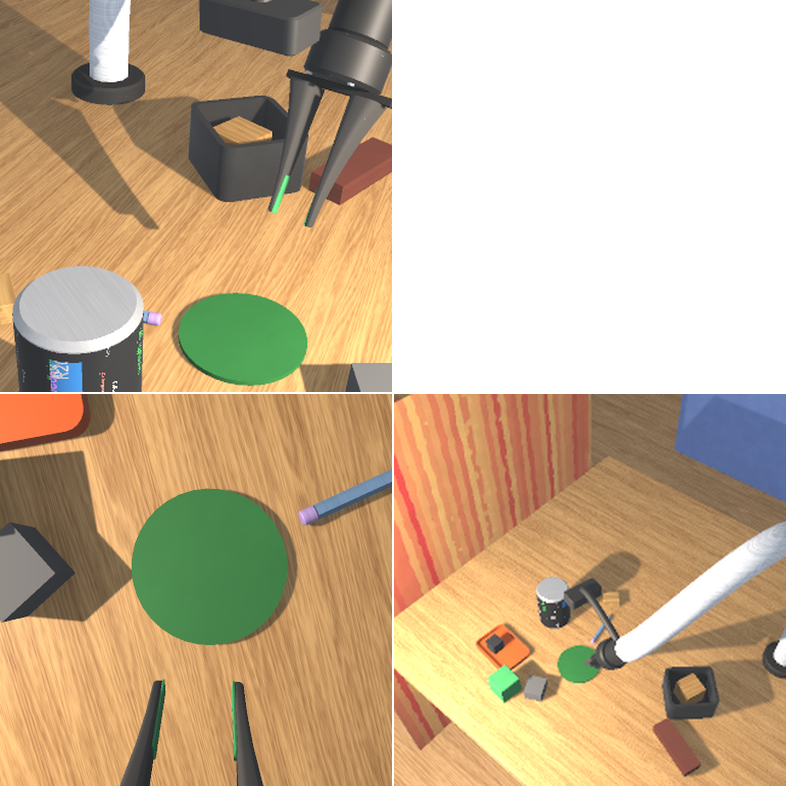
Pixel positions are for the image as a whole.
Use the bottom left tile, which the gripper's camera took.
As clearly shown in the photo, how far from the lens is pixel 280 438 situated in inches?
8.75

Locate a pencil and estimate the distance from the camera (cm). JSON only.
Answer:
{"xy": [371, 487], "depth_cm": 21.0}

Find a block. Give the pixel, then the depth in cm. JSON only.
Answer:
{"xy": [16, 572], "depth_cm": 21.5}

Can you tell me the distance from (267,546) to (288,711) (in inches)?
4.17

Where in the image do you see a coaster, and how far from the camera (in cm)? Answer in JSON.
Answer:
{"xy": [209, 566], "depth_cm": 22.7}

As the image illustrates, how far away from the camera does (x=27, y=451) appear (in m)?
0.24

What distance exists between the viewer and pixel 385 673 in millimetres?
224

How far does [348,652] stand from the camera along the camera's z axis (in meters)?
0.23

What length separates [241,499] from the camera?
0.730 ft

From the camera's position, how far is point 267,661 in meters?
0.23

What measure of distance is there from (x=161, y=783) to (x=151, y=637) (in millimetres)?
97

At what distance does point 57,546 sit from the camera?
0.24 m

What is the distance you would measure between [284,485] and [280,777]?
0.610 ft

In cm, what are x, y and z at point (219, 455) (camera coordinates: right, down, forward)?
(1.5, -8.3, 22.6)

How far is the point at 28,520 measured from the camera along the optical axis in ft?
0.79

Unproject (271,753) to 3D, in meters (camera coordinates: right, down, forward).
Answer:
(0.049, 0.105, 0.233)

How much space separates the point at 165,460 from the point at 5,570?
0.11 meters
